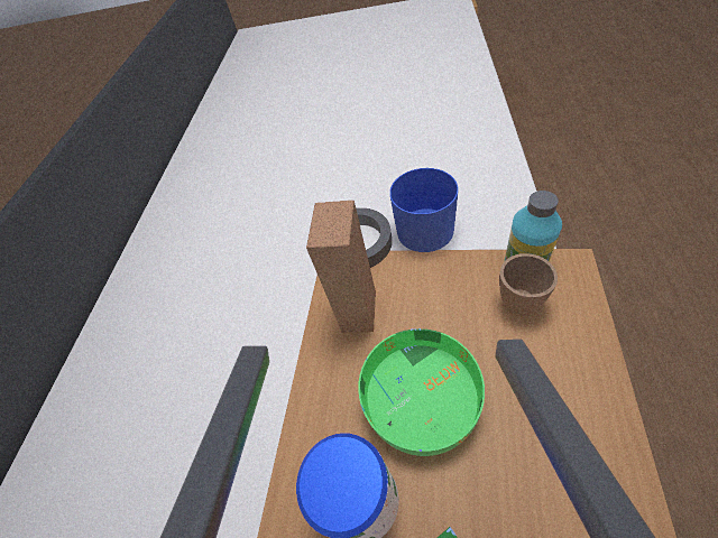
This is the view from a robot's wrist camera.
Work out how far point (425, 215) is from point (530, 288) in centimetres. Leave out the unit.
16.0
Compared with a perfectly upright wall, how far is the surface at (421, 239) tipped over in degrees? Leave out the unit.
3
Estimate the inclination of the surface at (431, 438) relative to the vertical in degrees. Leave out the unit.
90
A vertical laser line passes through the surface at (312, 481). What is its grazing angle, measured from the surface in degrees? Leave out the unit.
90
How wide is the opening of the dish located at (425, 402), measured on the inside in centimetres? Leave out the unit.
12.9
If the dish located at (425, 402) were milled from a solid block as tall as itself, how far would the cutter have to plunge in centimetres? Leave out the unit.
3.5
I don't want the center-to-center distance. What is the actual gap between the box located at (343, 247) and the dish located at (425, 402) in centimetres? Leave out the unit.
3.5
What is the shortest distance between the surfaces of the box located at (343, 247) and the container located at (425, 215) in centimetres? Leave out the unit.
8.4
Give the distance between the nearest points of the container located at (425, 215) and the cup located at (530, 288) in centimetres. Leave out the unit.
9.9
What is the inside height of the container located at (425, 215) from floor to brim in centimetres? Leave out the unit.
7.7
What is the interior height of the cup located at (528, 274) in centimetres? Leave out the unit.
5.7
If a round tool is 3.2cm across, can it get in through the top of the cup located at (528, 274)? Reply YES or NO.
YES
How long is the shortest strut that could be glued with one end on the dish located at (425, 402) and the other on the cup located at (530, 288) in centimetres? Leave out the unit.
8.0
